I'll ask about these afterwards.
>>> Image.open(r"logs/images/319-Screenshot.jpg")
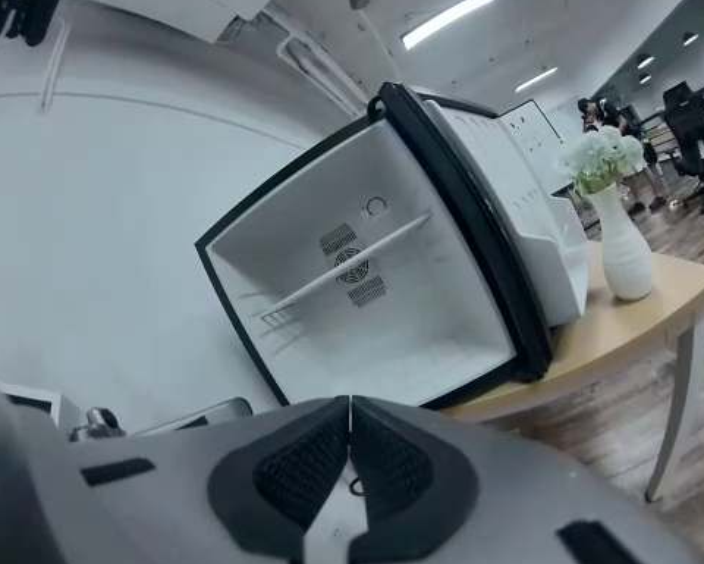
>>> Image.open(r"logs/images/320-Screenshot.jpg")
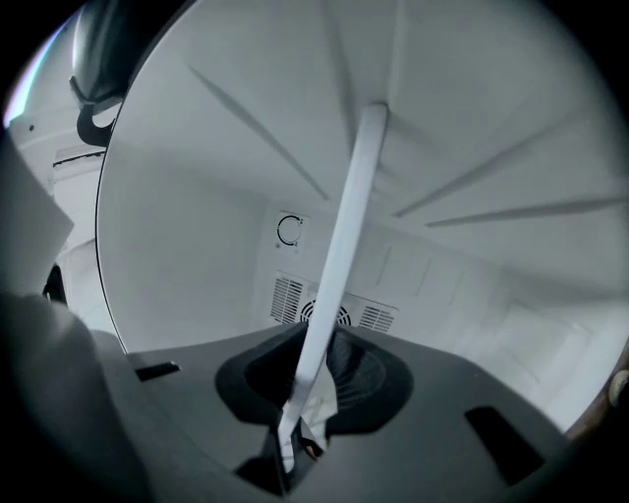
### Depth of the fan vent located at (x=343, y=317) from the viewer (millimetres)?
226mm

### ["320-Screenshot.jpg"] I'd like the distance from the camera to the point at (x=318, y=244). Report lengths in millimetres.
230mm

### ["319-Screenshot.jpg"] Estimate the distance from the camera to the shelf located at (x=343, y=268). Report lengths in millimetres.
362mm

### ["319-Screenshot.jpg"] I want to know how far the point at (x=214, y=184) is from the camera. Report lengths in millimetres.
794mm

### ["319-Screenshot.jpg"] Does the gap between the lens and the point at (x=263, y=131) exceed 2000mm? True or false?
False

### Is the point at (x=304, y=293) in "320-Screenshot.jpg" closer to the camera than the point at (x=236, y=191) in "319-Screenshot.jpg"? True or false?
True

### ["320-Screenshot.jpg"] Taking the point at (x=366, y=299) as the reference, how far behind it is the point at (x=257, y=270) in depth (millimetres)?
40mm

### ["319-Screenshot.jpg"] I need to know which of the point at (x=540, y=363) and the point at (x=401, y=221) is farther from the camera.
The point at (x=401, y=221)

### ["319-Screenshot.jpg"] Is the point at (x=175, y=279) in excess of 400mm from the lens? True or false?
True

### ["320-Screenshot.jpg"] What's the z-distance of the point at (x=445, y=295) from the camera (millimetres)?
182mm

